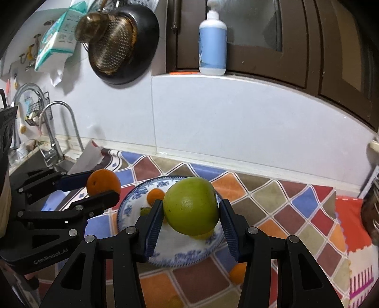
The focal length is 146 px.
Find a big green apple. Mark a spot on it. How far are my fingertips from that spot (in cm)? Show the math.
Where the fingertips would meet: at (193, 202), depth ≈ 12.9 cm
Big green apple: at (191, 205), depth ≈ 9.7 cm
Forward = object depth - fingertip depth = 9.7 - 12.9 = -3.2 cm
Right of the fingertips ≈ -0.1 cm
Down from the fingertips ≈ -0.7 cm
Straight-line distance = √(forward² + right² + down²) = √((-3.2)² + (-0.1)² + (-0.7)²) = 3.3 cm
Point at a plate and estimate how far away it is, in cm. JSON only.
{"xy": [187, 257], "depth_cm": 19.6}
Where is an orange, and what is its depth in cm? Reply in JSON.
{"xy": [104, 182], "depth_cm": 13.0}
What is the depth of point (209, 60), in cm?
24.1
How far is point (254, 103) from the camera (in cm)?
25.9
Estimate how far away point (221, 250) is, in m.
0.215
